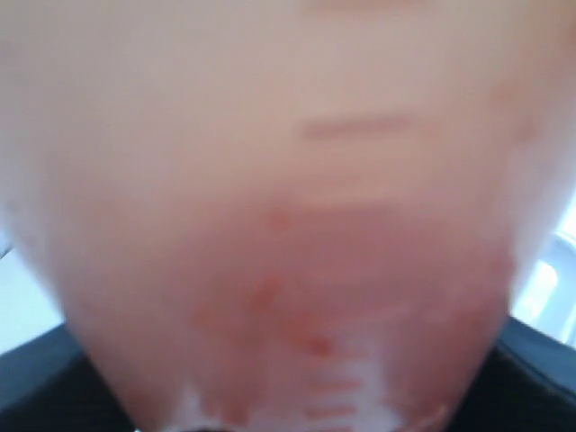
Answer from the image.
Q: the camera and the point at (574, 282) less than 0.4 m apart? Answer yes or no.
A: Yes
